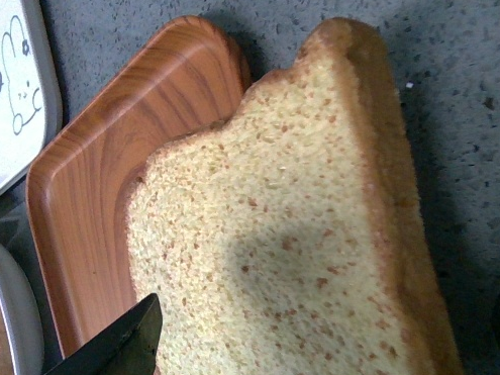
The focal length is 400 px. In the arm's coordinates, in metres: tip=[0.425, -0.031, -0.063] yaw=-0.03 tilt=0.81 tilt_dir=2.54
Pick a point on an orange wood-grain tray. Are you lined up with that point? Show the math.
Orange wood-grain tray: at (187, 80)
Where the gripper would land if it went straight down: (316, 304)
Error right in the image ≈ -0.085 m
Error up in the image ≈ 0.068 m
Image right, in the arm's axes = (cos(yaw), sin(yaw)) = (cos(-0.03), sin(-0.03)) = (1.000, -0.030)
Image up, in the arm's axes = (-sin(yaw), cos(yaw)) = (0.030, 1.000)
Move = error right · image right + error up · image up = -0.085 · (1.000, -0.030) + 0.068 · (0.030, 1.000) = (-0.083, 0.071) m
Target = tip + move = (0.425, -0.031) + (-0.083, 0.071) = (0.342, 0.040) m
Distance to move = √((-0.083)² + 0.071²) = 0.109 m
Lined up (within 0.02 m)? 0.109 ≥ 0.02, so no
